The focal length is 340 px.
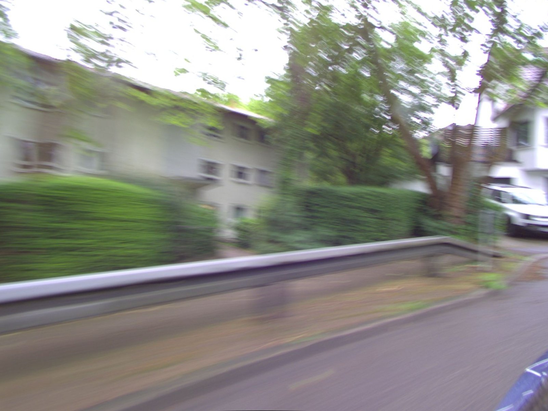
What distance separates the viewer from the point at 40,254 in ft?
12.7

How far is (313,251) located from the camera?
771 cm

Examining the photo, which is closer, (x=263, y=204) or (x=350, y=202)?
(x=350, y=202)

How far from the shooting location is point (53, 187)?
3.99 metres

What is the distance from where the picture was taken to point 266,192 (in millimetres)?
9444

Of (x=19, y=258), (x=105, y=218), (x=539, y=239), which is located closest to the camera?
(x=19, y=258)

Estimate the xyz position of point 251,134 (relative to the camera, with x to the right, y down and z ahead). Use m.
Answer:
(-1.55, -4.70, 23.11)

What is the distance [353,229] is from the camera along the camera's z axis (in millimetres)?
8991

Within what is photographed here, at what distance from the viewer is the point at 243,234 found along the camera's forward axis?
50.4ft

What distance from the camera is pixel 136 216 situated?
4.78 meters

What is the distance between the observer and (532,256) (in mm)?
9033

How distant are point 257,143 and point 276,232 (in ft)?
52.2

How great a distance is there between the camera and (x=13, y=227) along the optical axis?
3.74 meters

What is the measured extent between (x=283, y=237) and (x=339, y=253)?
1341mm

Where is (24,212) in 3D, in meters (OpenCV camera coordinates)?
(-2.85, 0.08, 3.80)

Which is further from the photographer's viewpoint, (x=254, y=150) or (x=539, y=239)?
(x=254, y=150)

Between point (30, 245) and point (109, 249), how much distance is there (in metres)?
0.88

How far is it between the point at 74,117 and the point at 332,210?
13.0 meters

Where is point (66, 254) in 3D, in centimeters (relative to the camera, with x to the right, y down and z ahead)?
(-249, 57, 402)

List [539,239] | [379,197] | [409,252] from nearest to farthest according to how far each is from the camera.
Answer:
[409,252] → [379,197] → [539,239]

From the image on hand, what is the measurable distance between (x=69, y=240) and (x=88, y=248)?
0.26 meters

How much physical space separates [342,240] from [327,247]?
3.02 ft

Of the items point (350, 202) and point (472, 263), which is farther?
point (350, 202)
